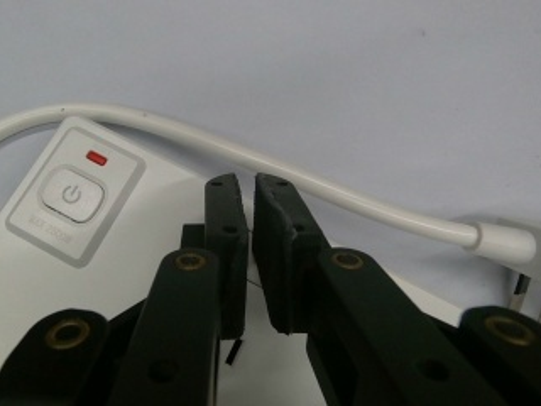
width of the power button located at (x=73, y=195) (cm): 1.3
